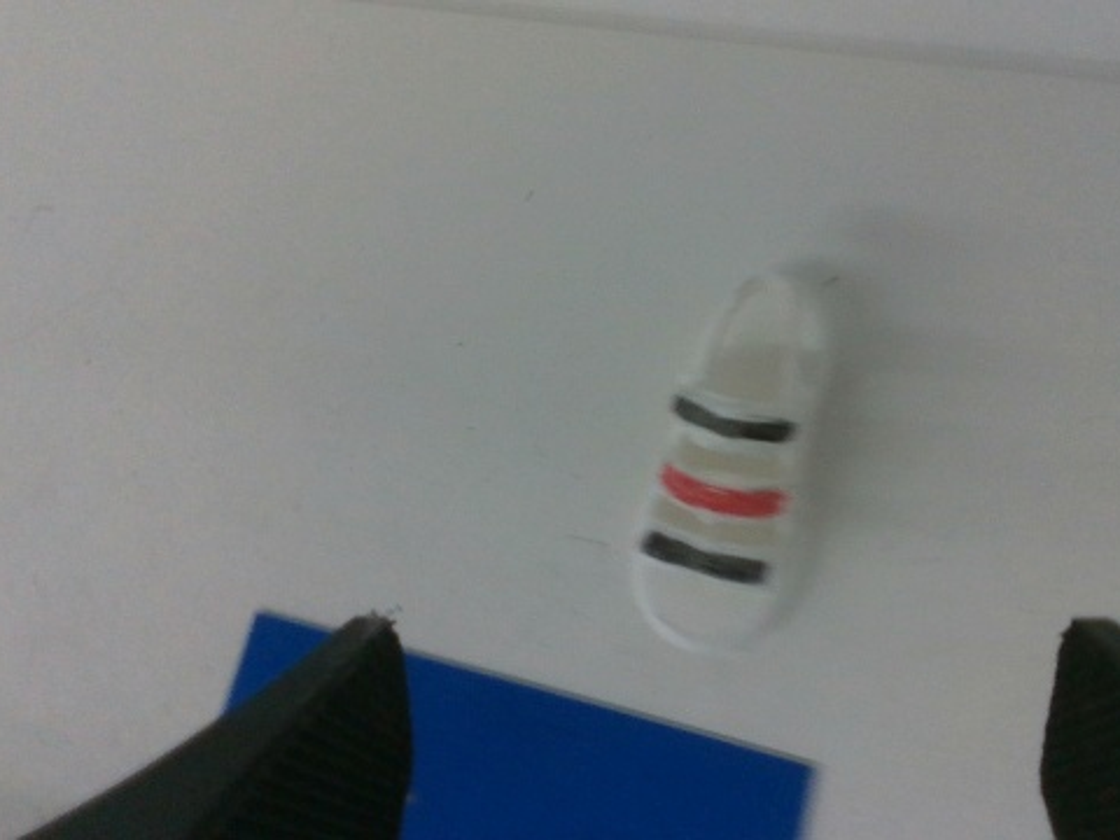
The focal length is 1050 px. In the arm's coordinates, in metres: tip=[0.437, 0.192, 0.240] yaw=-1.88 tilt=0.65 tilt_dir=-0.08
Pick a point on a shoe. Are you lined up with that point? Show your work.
Shoe: pixel (733, 488)
Where the gripper would land if lowered vertically: (809, 714)
Error right in the image: about -0.021 m
Error up in the image: about 0.068 m
Image right, in the arm's axes = (cos(yaw), sin(yaw)) = (cos(-1.88), sin(-1.88)) = (-0.304, -0.953)
Image up, in the arm's axes = (-sin(yaw), cos(yaw)) = (0.953, -0.304)
Move = error right * image right + error up * image up = -0.021 * (-0.304, -0.953) + 0.068 * (0.953, -0.304) = (0.071, -0.001) m
Goal = tip + move = (0.437, 0.192) + (0.071, -0.001) = (0.508, 0.191) m
Distance to move = sqrt(0.071^2 + (-0.001)^2) = 0.071 m
Lined up (within 0.02 m)? 0.071 >= 0.02, so no
